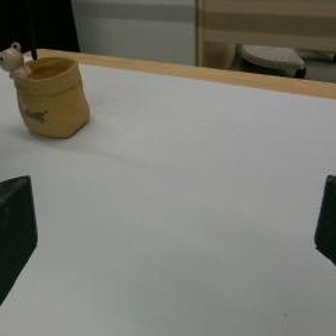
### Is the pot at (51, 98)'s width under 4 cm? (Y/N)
N.

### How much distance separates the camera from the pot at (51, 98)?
Approx. 33.6 cm.

